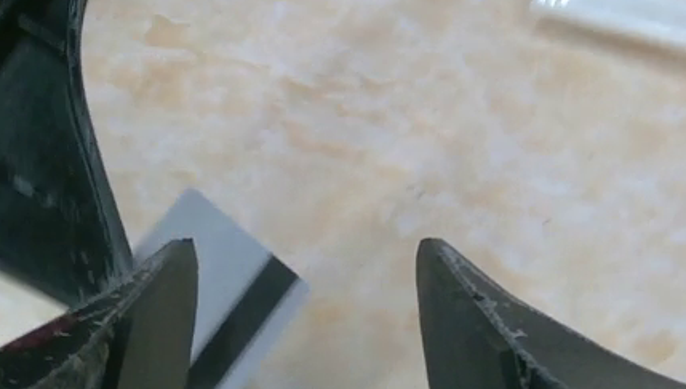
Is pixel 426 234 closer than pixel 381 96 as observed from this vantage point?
Yes

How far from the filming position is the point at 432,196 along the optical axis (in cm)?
38.5

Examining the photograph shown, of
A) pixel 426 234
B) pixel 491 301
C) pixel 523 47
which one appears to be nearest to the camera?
pixel 491 301

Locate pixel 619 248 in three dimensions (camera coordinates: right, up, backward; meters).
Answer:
(0.143, -0.028, -0.364)

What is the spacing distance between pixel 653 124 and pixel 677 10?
0.217 feet

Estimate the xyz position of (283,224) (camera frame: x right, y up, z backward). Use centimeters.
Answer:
(-3.2, -1.6, -37.8)

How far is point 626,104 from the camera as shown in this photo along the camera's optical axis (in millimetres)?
415

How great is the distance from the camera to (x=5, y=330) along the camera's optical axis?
351 millimetres

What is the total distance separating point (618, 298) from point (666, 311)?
0.023m

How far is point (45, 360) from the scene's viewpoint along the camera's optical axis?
8.3 cm

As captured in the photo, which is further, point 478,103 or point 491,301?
point 478,103

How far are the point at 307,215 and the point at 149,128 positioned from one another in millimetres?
117

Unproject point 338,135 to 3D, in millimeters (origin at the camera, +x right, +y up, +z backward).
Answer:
(-3, 36, -411)

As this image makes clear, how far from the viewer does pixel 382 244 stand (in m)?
0.370

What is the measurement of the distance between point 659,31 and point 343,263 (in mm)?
229

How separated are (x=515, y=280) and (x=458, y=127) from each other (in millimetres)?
102

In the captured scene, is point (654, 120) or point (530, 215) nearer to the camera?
point (530, 215)

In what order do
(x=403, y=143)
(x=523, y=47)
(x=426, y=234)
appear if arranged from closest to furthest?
(x=426, y=234), (x=403, y=143), (x=523, y=47)

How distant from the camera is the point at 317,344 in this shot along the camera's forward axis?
341 millimetres

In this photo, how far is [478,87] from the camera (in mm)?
426

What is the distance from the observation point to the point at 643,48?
0.439m

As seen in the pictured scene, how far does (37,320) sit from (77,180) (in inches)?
7.46

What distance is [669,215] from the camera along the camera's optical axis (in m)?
0.373
